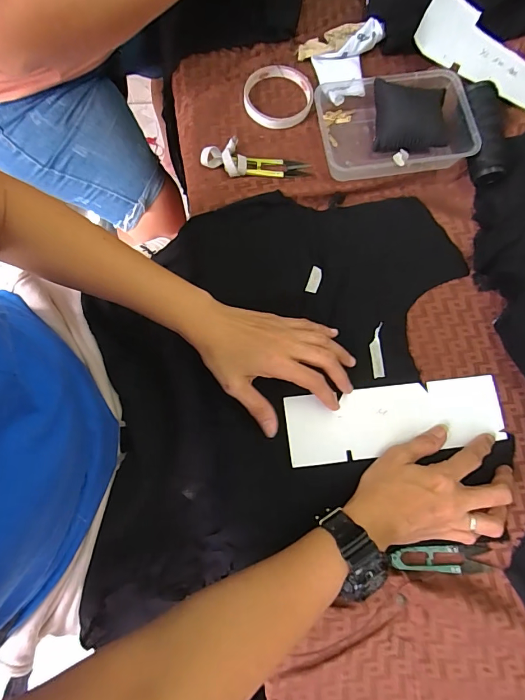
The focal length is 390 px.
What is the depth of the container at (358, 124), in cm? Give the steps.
Edge pixels: (321, 135), (473, 114)
True size ≈ 18.3 cm
Apparent size = √((473 − 321)² + (135 − 114)²) = 153 px
Distance = focal length × true size / apparent size = 390 × 18.3 / 153 = 46.6 cm
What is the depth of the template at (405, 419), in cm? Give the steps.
Edge pixels: (286, 432), (501, 408)
True size ≈ 23.0 cm
Apparent size = √((501 − 286)² + (432 − 408)²) = 216 px
Distance = focal length × true size / apparent size = 390 × 23.0 / 216 = 41.5 cm
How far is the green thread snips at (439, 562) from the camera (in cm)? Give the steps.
Edge pixels: (390, 566), (490, 566)
True size ≈ 9.9 cm
Apparent size = 490 − 390 = 100 px
Distance = focal length × true size / apparent size = 390 × 9.9 / 100 = 38.6 cm
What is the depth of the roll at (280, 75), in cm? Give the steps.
Edge pixels: (242, 97), (313, 97)
True size ≈ 8.7 cm
Apparent size = 313 − 242 = 71 px
Distance = focal length × true size / apparent size = 390 × 8.7 / 71 = 47.8 cm
